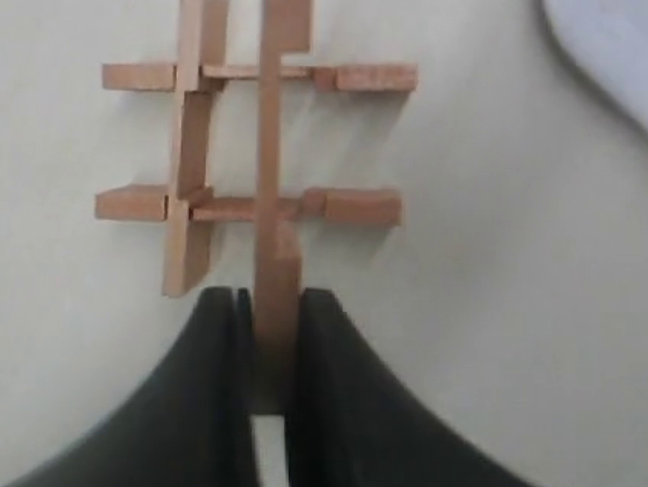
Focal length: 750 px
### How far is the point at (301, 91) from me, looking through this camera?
19.7 centimeters.

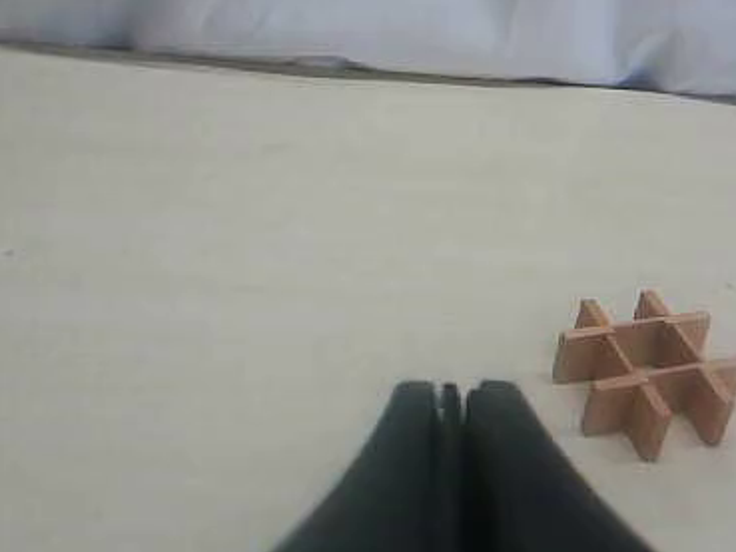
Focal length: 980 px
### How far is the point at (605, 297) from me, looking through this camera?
47.2 centimeters.

